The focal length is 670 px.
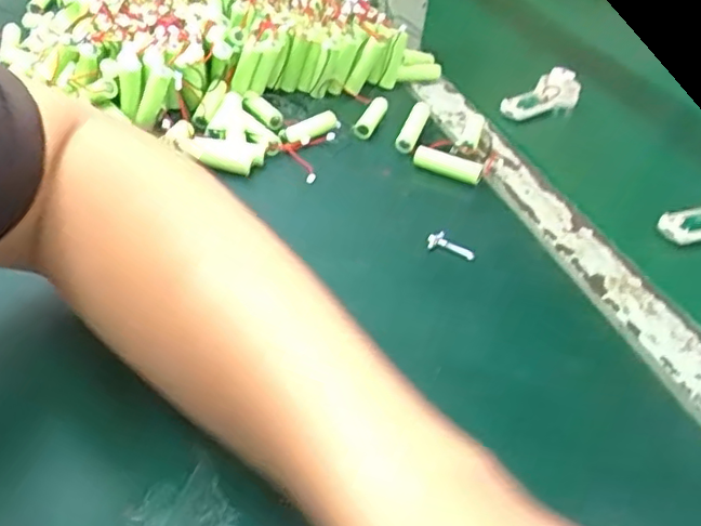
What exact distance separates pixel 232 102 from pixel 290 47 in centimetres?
7.6

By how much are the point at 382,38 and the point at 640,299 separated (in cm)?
31.7

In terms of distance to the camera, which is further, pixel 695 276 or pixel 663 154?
pixel 663 154

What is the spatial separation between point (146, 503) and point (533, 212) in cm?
32.0

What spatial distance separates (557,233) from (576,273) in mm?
48

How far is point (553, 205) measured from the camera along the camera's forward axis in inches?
18.98

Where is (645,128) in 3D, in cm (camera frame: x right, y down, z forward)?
(43.7, -20.0, 98.8)

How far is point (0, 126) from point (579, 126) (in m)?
0.930

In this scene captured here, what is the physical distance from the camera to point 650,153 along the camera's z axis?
3.386 ft

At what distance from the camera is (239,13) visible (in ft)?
1.867

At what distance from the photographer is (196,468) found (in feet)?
0.900

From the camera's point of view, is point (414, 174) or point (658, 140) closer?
point (414, 174)

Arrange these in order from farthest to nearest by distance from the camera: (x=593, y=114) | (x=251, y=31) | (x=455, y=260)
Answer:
1. (x=593, y=114)
2. (x=251, y=31)
3. (x=455, y=260)

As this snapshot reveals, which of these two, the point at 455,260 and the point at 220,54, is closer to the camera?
the point at 455,260

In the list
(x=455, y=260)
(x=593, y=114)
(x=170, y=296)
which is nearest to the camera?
(x=170, y=296)

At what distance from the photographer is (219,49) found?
518 mm

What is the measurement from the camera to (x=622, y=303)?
393 millimetres

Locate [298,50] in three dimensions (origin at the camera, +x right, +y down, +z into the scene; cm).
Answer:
(-4.3, -17.4, 54.5)

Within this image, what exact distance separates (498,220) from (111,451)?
28.6 cm

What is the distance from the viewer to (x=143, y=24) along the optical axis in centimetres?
51.2

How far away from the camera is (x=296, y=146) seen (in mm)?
480

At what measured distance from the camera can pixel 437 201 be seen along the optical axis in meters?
0.479

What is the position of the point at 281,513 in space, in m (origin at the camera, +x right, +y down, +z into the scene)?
(-0.027, 0.099, 0.263)
